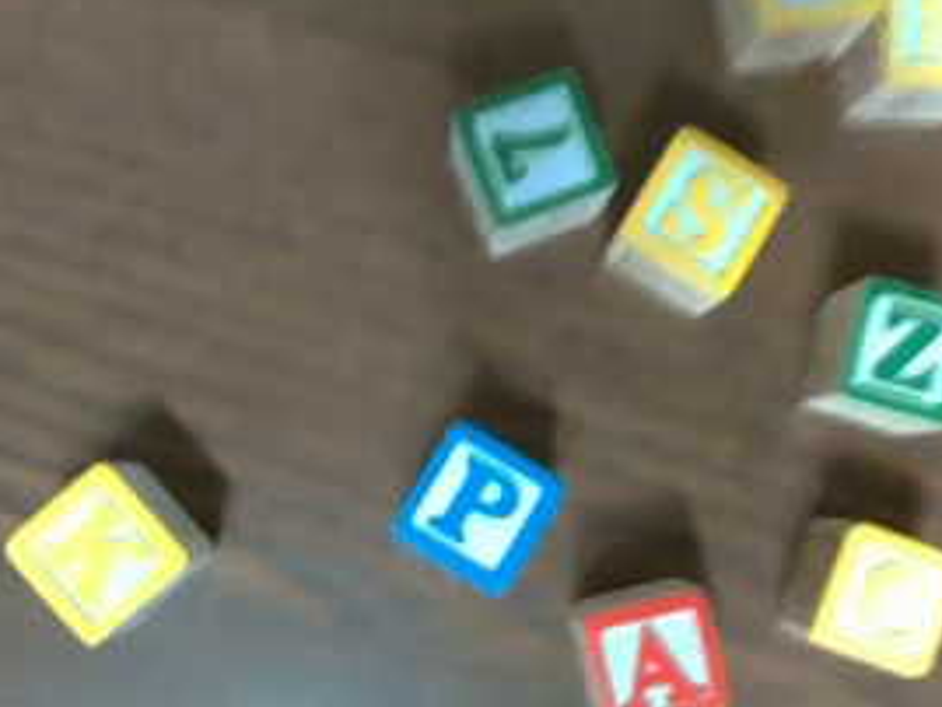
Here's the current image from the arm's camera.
Prompt: Compared with the blue block seen at <485, 498>, which side is the yellow block seen at <898, 582> on in the image, left or right?
Response: right

Prompt: For grasp planning: is the width of the blue block seen at <485, 498> less than 70 millimeters?
Response: yes

